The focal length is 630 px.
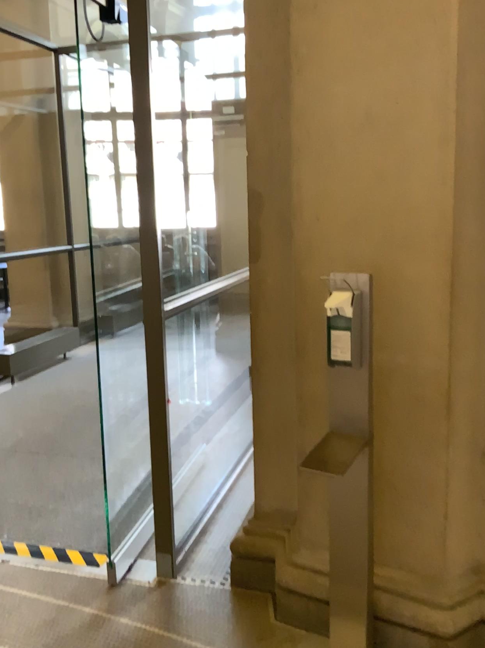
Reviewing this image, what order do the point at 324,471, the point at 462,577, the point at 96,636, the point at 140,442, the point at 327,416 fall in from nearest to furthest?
the point at 324,471 → the point at 327,416 → the point at 462,577 → the point at 96,636 → the point at 140,442

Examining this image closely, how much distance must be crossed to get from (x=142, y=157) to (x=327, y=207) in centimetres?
75

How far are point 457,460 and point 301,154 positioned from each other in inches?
45.4

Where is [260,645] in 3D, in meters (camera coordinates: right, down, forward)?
(0.06, 1.15, 2.30)

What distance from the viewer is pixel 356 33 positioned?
1979 mm

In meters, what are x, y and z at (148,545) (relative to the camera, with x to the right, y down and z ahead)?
(-0.43, 1.02, 2.93)

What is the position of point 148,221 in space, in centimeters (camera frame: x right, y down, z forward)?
(-37, -40, 249)

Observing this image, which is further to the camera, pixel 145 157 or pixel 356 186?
pixel 145 157

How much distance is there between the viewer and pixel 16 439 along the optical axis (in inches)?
170

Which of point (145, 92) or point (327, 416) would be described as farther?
point (145, 92)

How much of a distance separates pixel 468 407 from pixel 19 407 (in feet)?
12.5

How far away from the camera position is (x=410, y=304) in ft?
6.72

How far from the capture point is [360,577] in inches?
82.0

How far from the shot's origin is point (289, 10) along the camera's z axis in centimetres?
212

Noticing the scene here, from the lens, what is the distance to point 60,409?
4859mm

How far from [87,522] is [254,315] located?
58.4 inches

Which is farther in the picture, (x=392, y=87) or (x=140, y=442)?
(x=140, y=442)

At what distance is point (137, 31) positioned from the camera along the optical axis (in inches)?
92.8

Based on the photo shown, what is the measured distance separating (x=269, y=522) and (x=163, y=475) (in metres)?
0.48

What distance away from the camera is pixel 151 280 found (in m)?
2.52

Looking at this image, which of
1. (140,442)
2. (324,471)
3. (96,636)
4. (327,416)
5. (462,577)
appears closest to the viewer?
(324,471)

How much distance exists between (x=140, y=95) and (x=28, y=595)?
2.06 meters

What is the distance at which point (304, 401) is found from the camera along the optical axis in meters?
2.34
